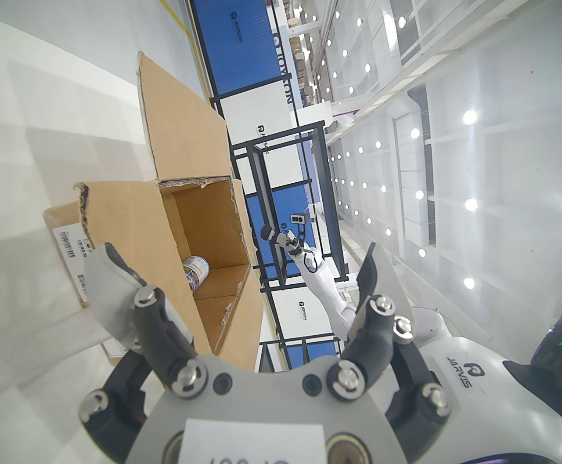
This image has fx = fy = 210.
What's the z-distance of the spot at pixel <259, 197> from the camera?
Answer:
106.5 cm
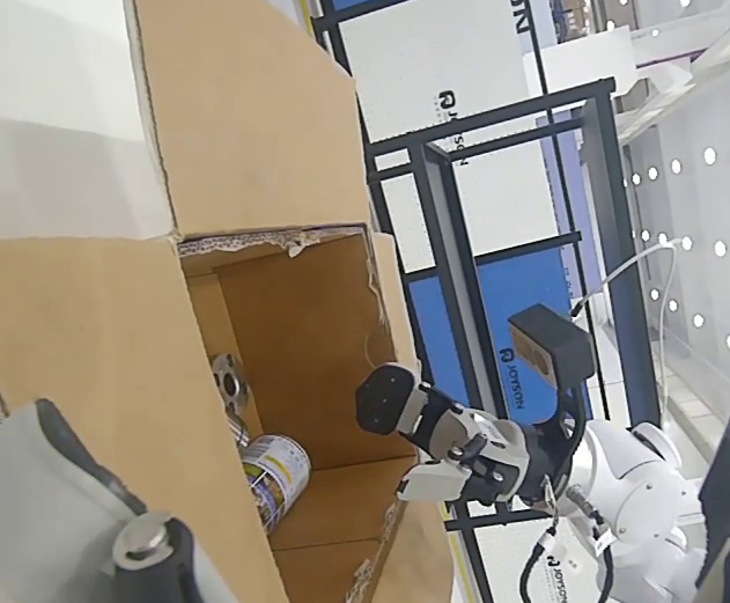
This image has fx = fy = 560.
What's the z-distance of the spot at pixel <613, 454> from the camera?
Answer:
41.5 cm
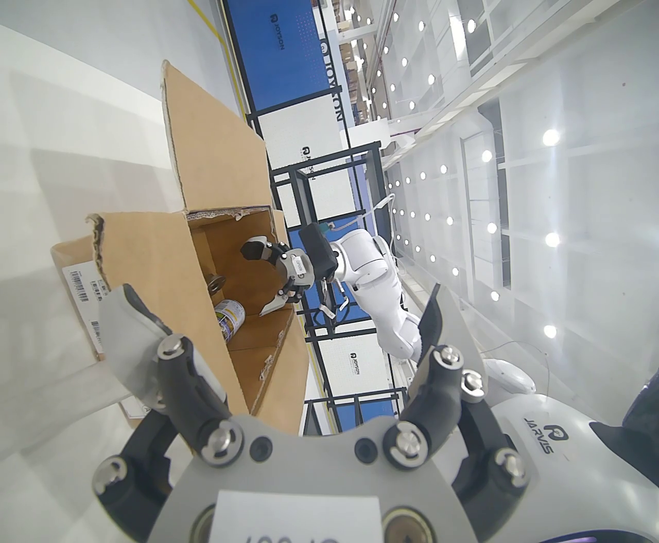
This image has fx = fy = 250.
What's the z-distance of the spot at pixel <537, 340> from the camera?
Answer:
414.9 cm
